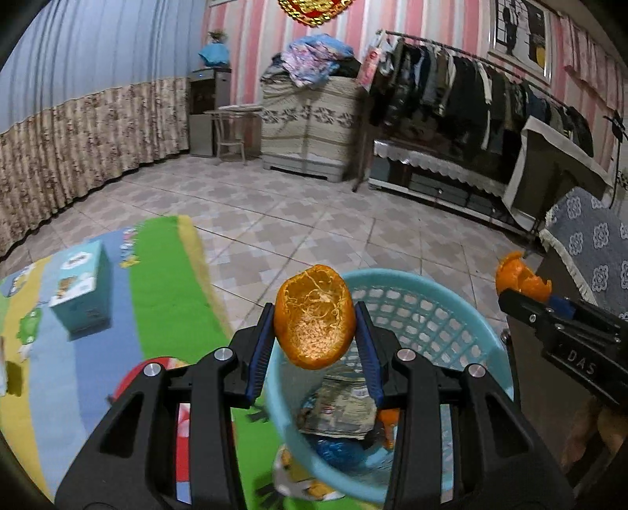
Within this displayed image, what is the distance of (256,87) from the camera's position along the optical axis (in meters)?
2.09

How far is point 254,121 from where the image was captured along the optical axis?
2.13m

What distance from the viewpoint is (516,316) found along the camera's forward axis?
0.12m

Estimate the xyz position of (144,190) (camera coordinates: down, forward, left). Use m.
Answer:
(-0.488, 1.595, 1.391)

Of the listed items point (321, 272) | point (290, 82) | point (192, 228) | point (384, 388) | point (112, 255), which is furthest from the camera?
point (290, 82)

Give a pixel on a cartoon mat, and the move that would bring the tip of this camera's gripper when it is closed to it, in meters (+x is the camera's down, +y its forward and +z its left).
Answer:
[165, 283], offset (0.005, 0.119, 0.177)

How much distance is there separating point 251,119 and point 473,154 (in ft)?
6.63

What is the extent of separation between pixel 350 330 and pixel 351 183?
1.99 m

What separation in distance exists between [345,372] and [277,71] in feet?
6.53

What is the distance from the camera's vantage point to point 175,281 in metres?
0.26

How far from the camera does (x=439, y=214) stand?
1.69 meters

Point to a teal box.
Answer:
(81, 283)

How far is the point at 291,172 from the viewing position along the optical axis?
2.05 metres

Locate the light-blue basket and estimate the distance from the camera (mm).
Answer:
[467,310], 238 mm

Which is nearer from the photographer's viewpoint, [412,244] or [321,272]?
[321,272]

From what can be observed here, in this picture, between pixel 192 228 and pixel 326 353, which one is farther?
pixel 192 228

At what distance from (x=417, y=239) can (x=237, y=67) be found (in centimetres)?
249.7

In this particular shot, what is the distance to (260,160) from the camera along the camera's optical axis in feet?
7.59

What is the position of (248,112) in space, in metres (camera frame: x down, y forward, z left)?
(-1.338, 2.032, 0.633)

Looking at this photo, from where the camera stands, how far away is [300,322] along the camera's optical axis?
0.10 m
